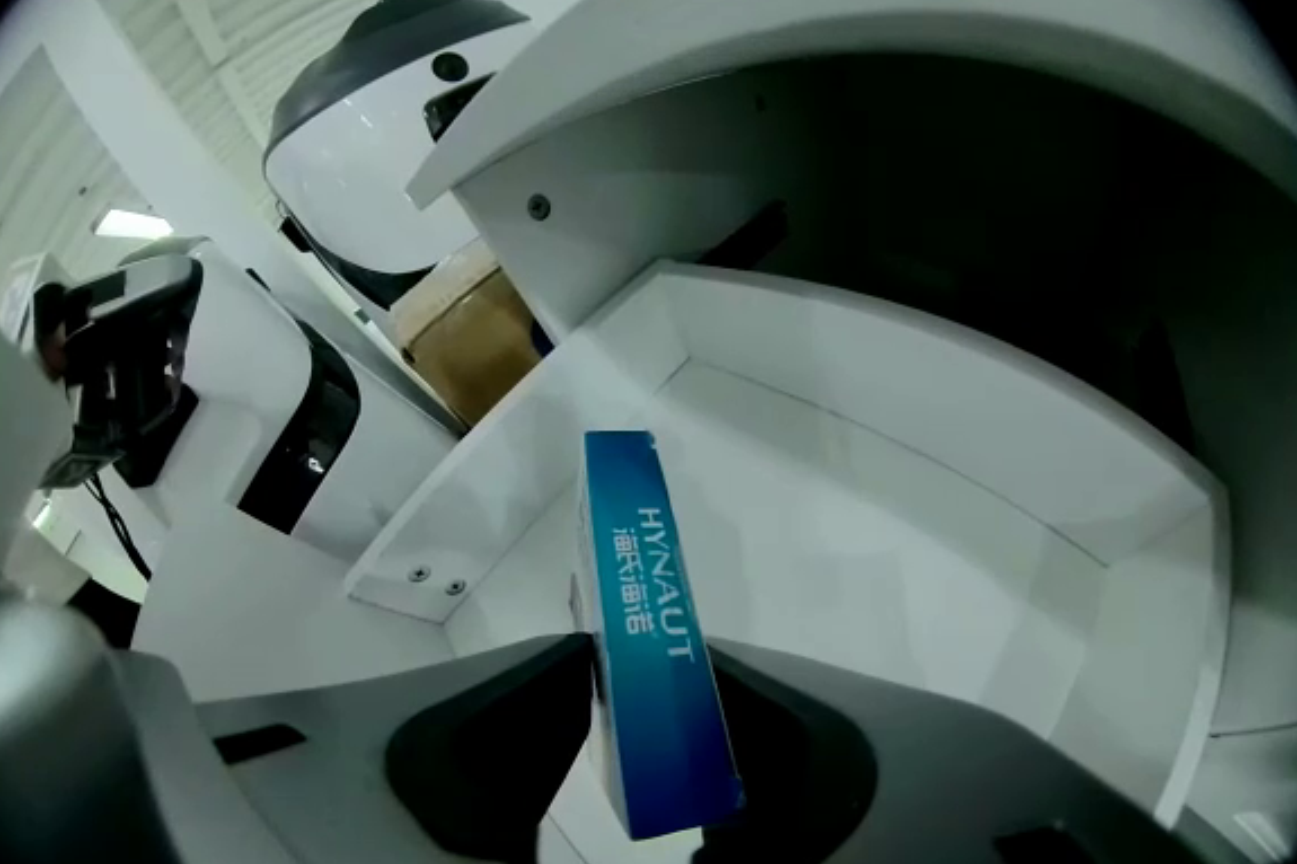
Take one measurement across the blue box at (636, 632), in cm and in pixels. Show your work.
True size ≈ 2.6 cm
Endpoints: (595, 642), (696, 618)
Size in the image = √((696 - 595)² + (642 - 618)²) = 104 px
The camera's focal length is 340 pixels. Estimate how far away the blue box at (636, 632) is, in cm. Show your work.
Distance from the camera = focal length · true size / size in the image = 340 · 2.6 / 104 = 8.5 cm
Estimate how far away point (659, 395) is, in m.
0.256
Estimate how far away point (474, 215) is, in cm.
14.4
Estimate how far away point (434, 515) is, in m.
0.181
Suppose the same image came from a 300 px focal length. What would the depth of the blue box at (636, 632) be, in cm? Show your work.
Distance from the camera = focal length · true size / size in the image = 300 · 2.6 / 104 = 7.5 cm
